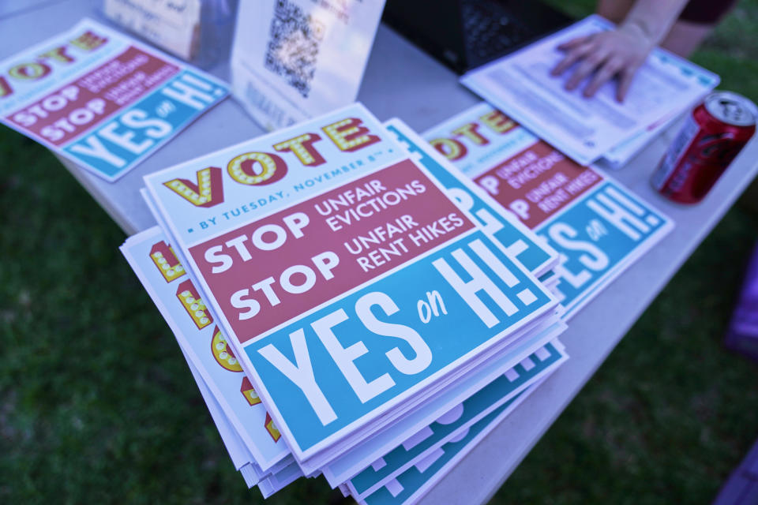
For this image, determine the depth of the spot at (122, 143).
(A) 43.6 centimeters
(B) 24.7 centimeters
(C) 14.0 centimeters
(A) 43.6 centimeters
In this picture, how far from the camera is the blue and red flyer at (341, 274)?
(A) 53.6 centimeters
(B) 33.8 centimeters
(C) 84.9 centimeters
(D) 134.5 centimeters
(B) 33.8 centimeters
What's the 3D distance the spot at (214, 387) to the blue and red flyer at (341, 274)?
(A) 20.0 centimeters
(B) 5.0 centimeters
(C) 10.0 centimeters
(C) 10.0 centimeters
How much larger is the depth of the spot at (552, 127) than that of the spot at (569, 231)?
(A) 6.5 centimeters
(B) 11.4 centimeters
(A) 6.5 centimeters
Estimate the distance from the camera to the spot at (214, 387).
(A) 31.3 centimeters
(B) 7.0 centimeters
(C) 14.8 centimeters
(A) 31.3 centimeters
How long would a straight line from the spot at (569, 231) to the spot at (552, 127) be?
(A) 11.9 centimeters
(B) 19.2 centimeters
(A) 11.9 centimeters
